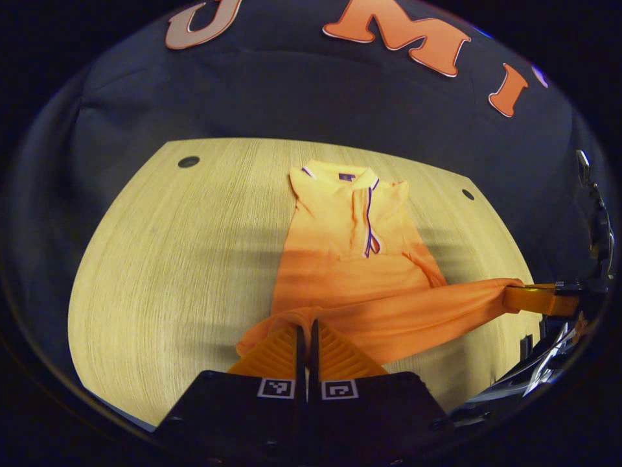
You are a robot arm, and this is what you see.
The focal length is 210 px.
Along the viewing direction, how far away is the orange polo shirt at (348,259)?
Roughly 0.309 metres

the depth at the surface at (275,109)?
Roughly 0.455 metres

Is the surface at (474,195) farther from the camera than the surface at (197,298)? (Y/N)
Y

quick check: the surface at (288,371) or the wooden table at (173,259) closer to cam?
The surface at (288,371)

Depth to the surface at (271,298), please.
Roughly 0.257 metres

